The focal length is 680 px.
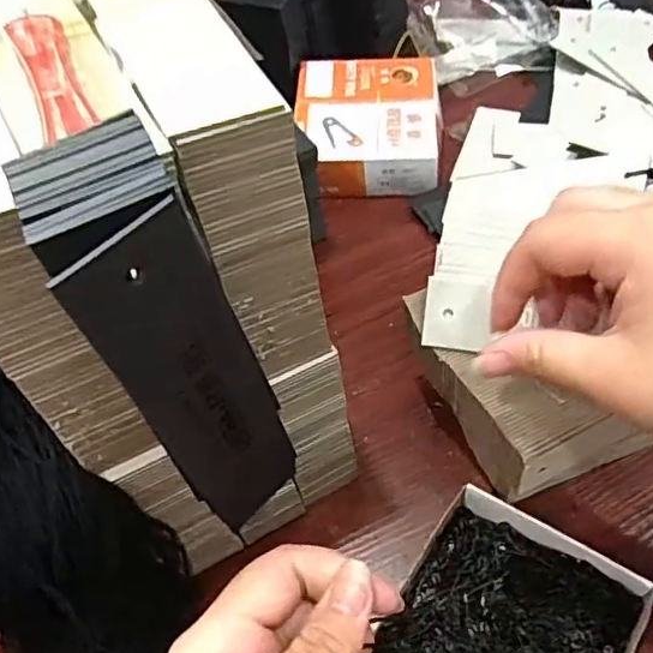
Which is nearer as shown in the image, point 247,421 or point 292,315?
point 247,421

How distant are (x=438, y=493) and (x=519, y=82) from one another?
1.120 feet

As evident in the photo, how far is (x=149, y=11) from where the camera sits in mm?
227

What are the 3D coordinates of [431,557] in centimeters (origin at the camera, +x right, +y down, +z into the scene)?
(4.9, 10.9, 30.6)

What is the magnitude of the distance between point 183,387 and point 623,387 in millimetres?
134

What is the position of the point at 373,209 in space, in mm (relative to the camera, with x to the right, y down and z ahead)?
(33, -75, 462)

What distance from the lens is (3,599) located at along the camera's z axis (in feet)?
0.77

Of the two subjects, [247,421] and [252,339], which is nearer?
[247,421]

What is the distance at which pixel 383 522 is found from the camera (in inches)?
13.18

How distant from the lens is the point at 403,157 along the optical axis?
46.0 cm

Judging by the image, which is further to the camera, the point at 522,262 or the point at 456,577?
the point at 456,577

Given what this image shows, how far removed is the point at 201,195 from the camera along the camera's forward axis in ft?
0.66

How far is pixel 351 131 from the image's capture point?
0.48m

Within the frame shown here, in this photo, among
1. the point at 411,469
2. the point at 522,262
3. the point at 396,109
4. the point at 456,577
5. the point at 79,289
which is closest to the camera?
the point at 79,289

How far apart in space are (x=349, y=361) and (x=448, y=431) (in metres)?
0.07

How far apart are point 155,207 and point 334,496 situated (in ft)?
0.75

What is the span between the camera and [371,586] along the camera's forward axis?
0.688ft

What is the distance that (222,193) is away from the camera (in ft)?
0.67

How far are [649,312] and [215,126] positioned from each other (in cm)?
13.6

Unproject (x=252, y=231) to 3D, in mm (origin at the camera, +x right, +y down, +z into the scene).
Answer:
(-21, -28, 218)

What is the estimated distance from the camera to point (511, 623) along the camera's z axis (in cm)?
28.0

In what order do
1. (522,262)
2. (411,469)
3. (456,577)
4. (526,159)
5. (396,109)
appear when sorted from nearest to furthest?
1. (522,262)
2. (456,577)
3. (411,469)
4. (526,159)
5. (396,109)

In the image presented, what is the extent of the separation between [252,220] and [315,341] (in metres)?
0.06
